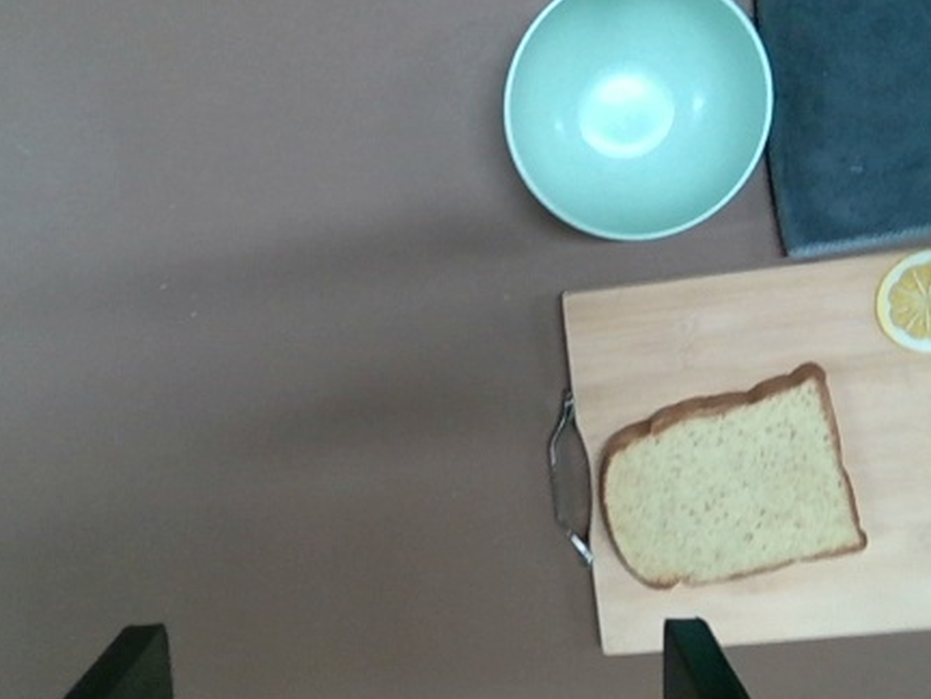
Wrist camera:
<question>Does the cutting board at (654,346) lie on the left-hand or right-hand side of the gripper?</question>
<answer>right</answer>
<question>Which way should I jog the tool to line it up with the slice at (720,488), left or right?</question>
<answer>right</answer>
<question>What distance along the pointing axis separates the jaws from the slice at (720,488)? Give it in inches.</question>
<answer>12.5</answer>
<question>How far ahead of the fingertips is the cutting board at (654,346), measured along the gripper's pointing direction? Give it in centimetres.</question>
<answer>32.7</answer>
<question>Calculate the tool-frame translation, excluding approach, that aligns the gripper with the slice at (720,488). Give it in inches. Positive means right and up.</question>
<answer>(6.2, -2.8)</answer>
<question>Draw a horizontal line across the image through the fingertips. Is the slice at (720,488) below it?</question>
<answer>no</answer>
